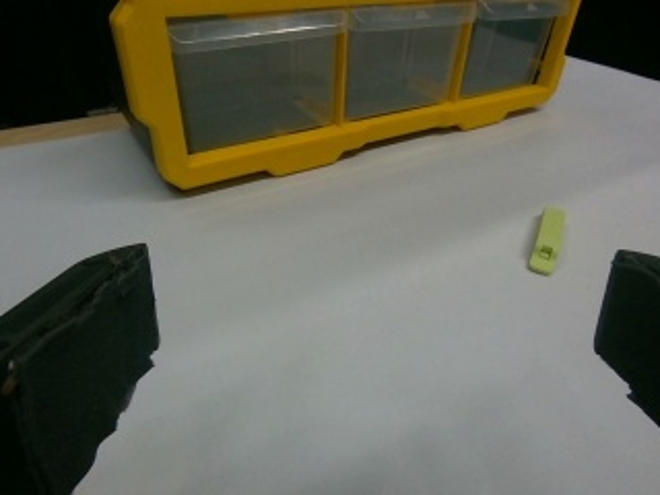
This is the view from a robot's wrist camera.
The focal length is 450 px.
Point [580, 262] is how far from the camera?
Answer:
261 mm
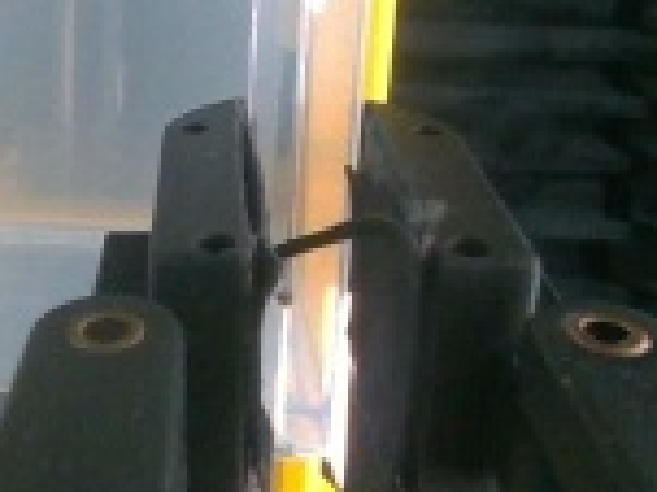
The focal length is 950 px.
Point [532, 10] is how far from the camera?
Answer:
2075 mm
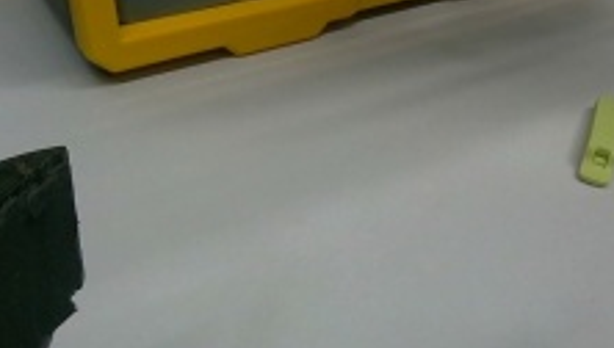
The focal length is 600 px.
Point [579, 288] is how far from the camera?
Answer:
207 mm
